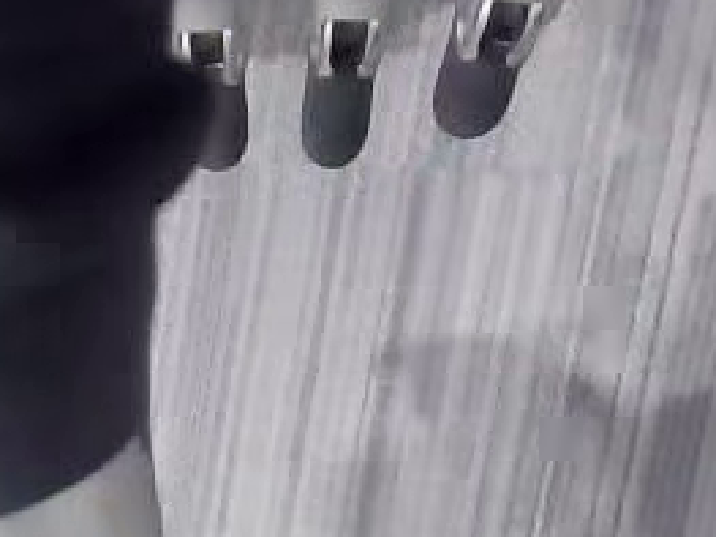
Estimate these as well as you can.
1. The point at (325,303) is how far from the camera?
715 mm.
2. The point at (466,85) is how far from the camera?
167 mm.
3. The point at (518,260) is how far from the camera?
664 mm.
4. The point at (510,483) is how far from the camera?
642 mm.
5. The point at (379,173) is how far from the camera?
713 mm.
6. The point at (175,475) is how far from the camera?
744 mm.
